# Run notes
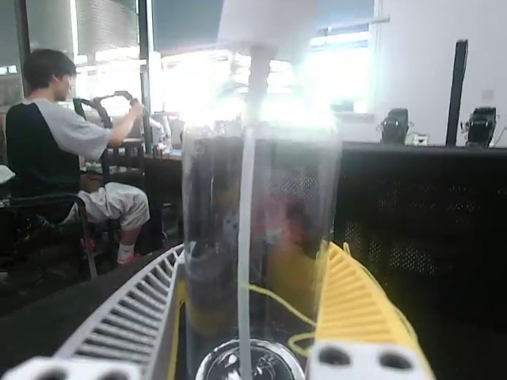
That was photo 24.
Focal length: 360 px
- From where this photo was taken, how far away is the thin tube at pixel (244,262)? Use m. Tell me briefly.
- It's about 0.09 m away.
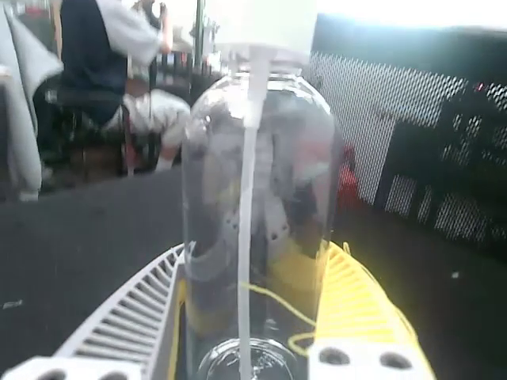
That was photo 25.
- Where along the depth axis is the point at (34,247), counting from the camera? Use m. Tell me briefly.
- 0.30 m from the camera.
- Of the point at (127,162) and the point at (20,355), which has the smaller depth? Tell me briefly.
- The point at (20,355) is nearer the lens.
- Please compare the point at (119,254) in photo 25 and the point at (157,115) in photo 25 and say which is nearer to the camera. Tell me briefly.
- Looks like the point at (119,254) in photo 25.
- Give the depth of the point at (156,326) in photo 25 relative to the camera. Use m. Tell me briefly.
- Roughly 0.09 m.
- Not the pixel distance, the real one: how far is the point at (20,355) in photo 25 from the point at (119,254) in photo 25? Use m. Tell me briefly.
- 0.11 m
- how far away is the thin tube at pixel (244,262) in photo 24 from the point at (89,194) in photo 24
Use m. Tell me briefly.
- Roughly 2.00 m in a straight line.
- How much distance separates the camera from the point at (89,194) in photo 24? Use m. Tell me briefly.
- 1.92 m from the camera.
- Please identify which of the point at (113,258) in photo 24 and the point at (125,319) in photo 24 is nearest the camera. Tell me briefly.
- The point at (125,319) in photo 24 is nearer.
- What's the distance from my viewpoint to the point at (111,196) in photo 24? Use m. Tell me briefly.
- The depth is 1.92 m.
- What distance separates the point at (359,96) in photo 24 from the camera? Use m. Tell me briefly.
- 2.16 m from the camera.
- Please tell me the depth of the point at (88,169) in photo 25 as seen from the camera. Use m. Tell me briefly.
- Roughly 1.84 m from the viewpoint.
